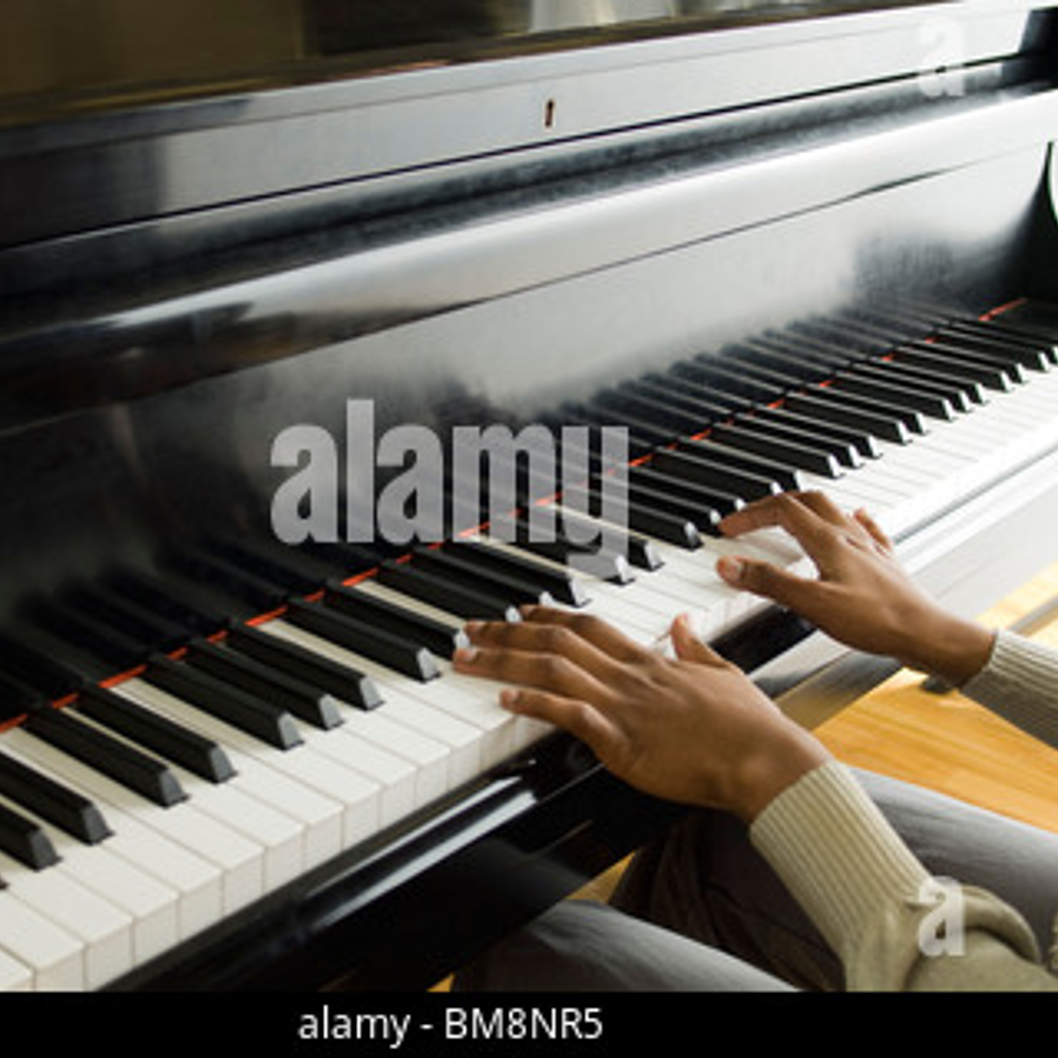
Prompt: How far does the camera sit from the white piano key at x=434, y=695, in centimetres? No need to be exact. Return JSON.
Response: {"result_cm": 117}

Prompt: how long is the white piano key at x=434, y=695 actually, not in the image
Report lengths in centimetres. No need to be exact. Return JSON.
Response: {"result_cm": 14}

